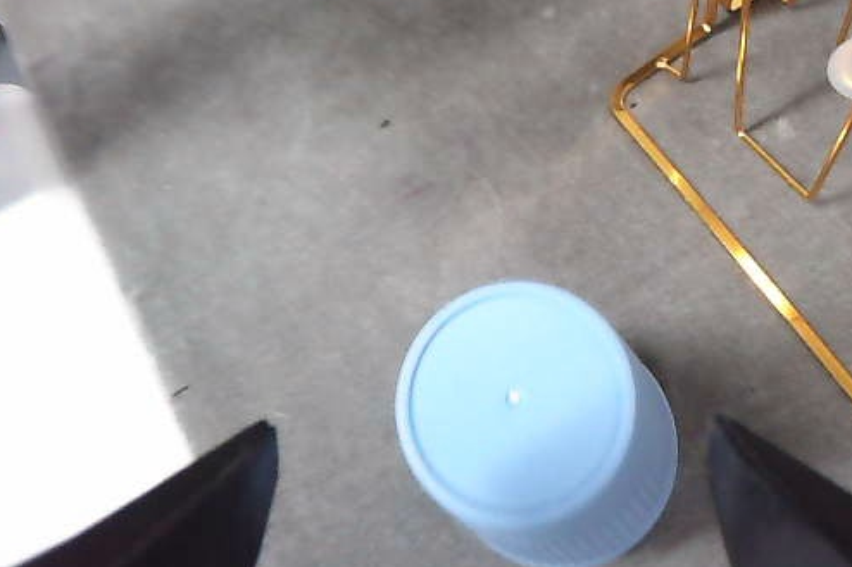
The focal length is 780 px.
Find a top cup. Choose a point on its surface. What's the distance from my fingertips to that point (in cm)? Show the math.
Where the fingertips would meet: at (497, 444), depth ≈ 12.3 cm
Top cup: at (535, 416), depth ≈ 17.9 cm
Ahead = object depth - fingertip depth = 17.9 - 12.3 = 5.6 cm
Right of the fingertips ≈ 0.9 cm
Down from the fingertips ≈ 0.7 cm
Total distance = sqrt(ahead^2 + right^2 + down^2) = sqrt(5.6^2 + 0.9^2 + 0.7^2) = 5.7 cm
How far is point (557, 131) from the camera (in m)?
0.37
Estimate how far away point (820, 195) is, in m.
0.34
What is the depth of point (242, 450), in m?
0.11
